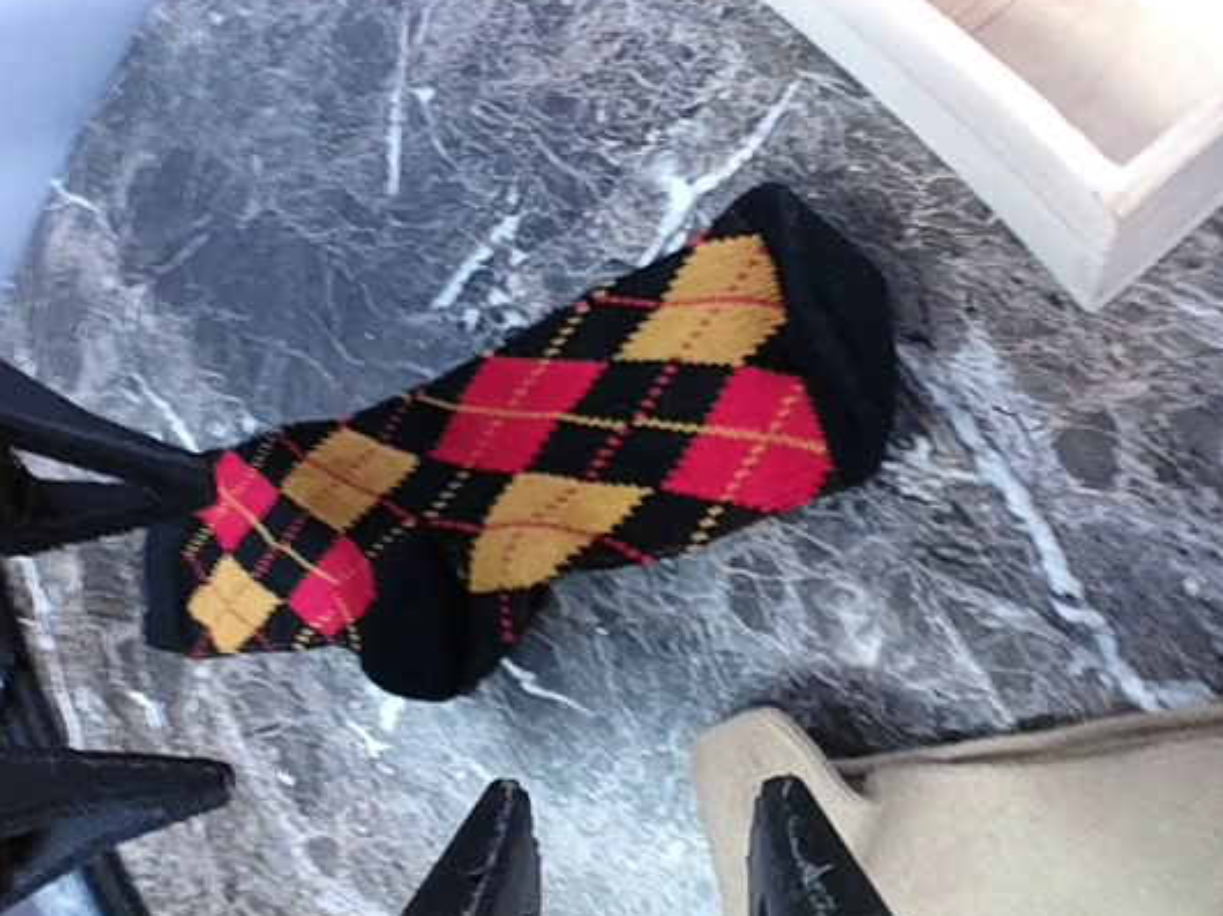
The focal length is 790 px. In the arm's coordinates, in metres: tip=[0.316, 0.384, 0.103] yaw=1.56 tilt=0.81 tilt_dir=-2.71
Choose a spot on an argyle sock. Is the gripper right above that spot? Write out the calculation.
Argyle sock: at (718, 386)
Where the gripper would land: (783, 773)
Offset right in the image ≈ -0.013 m
Offset up in the image ≈ 0.089 m
Image right, in the arm's axes = (cos(yaw), sin(yaw)) = (cos(1.56), sin(1.56)) = (0.011, 1.000)
Image up, in the arm's axes = (-sin(yaw), cos(yaw)) = (-1.000, 0.011)
Move = offset right × image right + offset up × image up = -0.013 × (0.011, 1.000) + 0.089 × (-1.000, 0.011) = (-0.089, -0.012) m
New position = tip + move = (0.316, 0.384) + (-0.089, -0.012) = (0.227, 0.372) m
Length of the move = √((-0.089)² + (-0.012)²) = 0.090 m
Lined up (within 0.02 m)? 0.090 ≥ 0.02, so no
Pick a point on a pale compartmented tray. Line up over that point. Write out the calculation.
Pale compartmented tray: at (1108, 58)
Where the gripper would land: (783, 773)
Offset right in the image ≈ 0.099 m
Offset up in the image ≈ 0.163 m
Image right, in the arm's axes = (cos(yaw), sin(yaw)) = (cos(1.56), sin(1.56)) = (0.011, 1.000)
Image up, in the arm's axes = (-sin(yaw), cos(yaw)) = (-1.000, 0.011)
Move = offset right × image right + offset up × image up = 0.099 × (0.011, 1.000) + 0.163 × (-1.000, 0.011) = (-0.162, 0.101) m
New position = tip + move = (0.316, 0.384) + (-0.162, 0.101) = (0.154, 0.485) m
Length of the move = √((-0.162)² + 0.101²) = 0.191 m
Lined up to begin with (within 0.02 m)? 0.191 ≥ 0.02, so no
